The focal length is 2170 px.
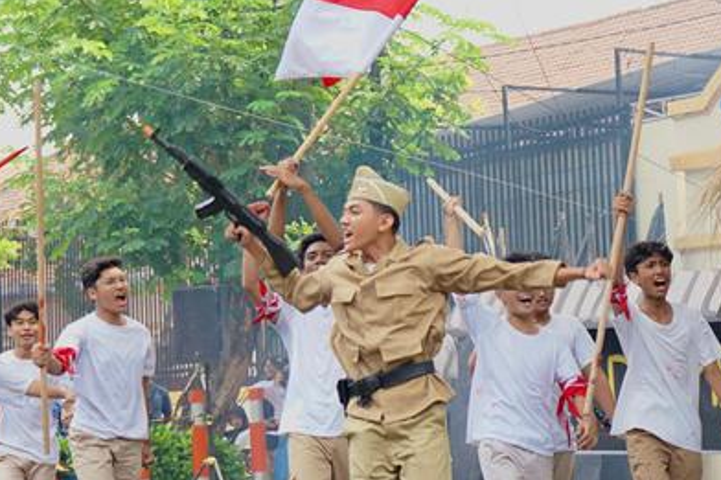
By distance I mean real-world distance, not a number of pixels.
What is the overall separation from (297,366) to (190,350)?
17.5 metres

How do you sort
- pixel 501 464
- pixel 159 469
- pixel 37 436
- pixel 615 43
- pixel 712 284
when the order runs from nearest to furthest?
pixel 501 464, pixel 37 436, pixel 712 284, pixel 159 469, pixel 615 43

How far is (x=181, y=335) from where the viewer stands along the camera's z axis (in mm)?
28210

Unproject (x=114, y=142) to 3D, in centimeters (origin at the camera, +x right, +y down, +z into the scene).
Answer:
(-277, -110, 2470)

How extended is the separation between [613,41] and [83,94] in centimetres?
1236

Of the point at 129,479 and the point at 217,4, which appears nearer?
the point at 129,479

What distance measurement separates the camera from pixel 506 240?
949 inches

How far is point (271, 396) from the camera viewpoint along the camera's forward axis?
20.2 m

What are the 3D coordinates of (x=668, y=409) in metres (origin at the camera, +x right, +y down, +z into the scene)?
(1.49, 0.82, 10.50)

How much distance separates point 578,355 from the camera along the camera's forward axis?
11.3 metres

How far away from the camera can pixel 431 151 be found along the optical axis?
24.9 m

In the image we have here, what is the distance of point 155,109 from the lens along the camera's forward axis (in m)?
24.2

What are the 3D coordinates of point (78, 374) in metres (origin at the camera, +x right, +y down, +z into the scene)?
(-1.48, 0.70, 11.41)

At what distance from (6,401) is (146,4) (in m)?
10.8

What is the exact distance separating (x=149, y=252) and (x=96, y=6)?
9.32ft

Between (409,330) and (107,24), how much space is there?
650 inches

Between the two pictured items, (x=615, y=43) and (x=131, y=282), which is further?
(x=615, y=43)

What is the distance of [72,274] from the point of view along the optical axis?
28755mm

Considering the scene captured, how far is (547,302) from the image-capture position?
11293mm

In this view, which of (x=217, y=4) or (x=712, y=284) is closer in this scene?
(x=712, y=284)

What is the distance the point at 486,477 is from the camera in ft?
35.7

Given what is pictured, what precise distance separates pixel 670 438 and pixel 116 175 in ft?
51.1

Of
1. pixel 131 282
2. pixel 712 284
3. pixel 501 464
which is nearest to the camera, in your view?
pixel 501 464
